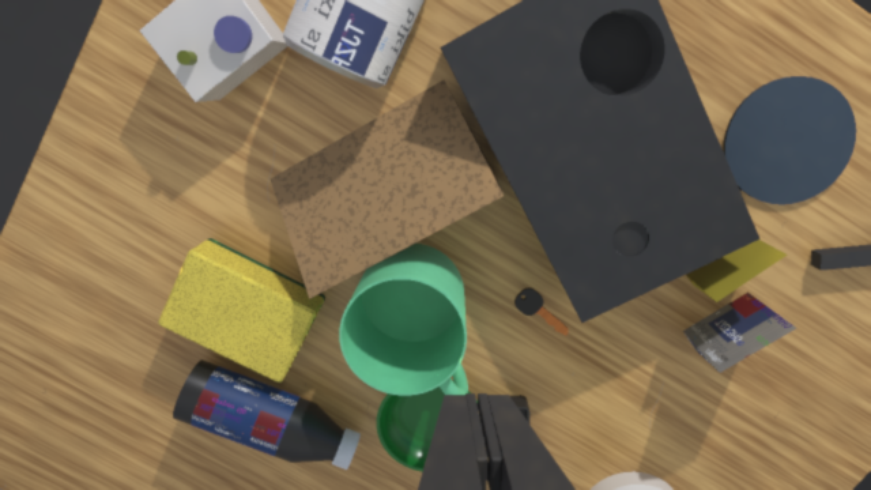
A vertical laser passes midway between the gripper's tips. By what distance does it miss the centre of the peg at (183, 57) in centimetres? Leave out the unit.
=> 20
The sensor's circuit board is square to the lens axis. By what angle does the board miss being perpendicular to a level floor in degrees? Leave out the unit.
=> 75
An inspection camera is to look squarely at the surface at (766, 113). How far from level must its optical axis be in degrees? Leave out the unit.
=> 90
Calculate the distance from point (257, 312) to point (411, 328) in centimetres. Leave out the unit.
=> 12
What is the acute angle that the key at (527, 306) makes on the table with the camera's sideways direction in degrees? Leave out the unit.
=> 41
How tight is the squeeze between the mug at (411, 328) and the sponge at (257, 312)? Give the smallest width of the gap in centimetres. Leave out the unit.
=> 3
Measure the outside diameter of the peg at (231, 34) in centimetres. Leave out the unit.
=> 2
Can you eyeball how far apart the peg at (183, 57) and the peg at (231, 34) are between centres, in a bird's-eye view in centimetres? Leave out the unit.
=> 3
